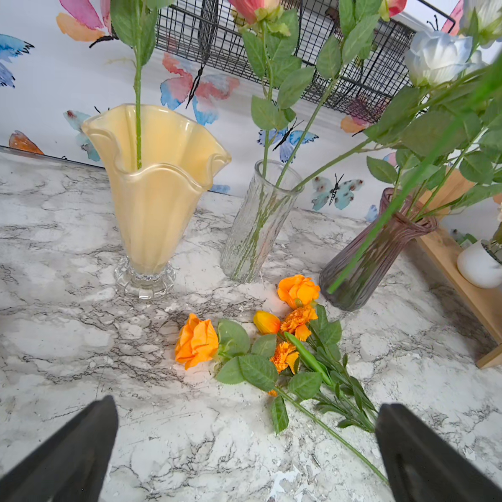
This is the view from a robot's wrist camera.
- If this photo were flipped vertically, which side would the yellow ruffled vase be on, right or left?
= left
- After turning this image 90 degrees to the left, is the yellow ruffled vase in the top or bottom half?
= bottom
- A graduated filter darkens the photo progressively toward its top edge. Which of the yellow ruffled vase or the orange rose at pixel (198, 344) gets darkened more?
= the yellow ruffled vase
